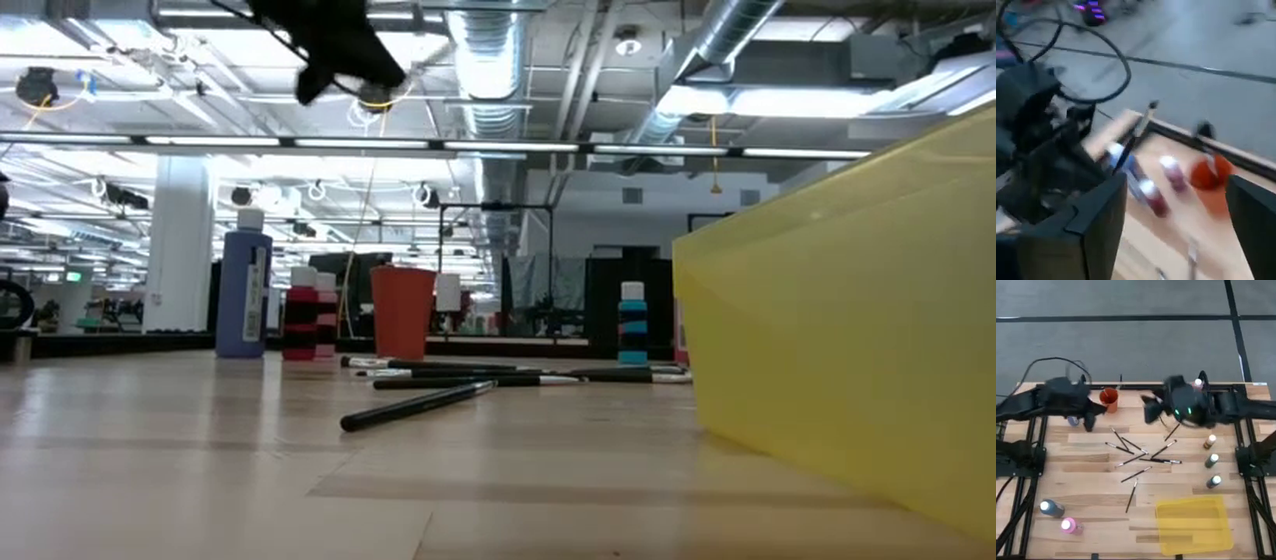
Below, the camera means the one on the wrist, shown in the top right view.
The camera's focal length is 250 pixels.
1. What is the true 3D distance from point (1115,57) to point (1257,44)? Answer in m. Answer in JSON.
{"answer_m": 1.829}
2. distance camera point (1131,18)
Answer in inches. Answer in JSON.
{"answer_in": 175.7}
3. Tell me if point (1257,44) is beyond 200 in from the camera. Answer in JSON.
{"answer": false}
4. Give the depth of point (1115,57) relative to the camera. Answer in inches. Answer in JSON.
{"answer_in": 137.2}
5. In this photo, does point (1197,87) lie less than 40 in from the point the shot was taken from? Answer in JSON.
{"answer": false}
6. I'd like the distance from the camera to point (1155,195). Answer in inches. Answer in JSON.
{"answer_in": 19.1}
